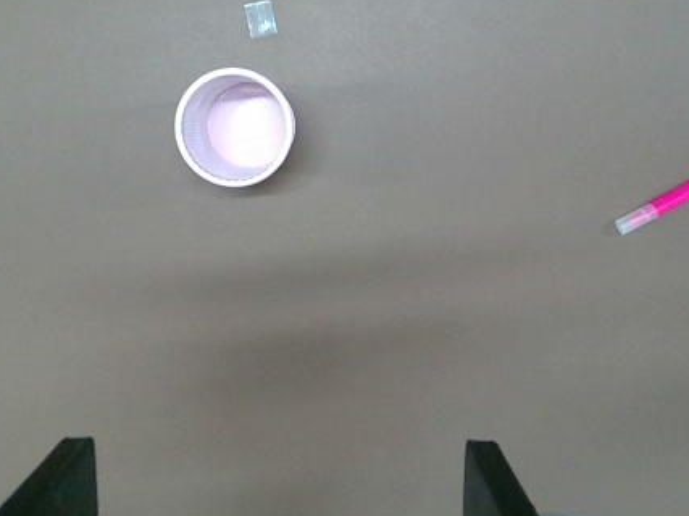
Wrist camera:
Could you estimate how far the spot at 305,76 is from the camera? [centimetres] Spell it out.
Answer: Fifty-five centimetres.
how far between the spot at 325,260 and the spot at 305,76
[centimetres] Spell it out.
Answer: Seventeen centimetres.
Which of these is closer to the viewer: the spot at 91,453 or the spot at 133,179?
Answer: The spot at 91,453.
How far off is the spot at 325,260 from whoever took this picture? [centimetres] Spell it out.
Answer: Fifty-nine centimetres.
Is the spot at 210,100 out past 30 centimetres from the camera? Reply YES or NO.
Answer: YES.
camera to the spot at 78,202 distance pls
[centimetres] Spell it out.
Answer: Fifty-seven centimetres.
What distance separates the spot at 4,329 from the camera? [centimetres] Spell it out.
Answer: Fifty-nine centimetres.
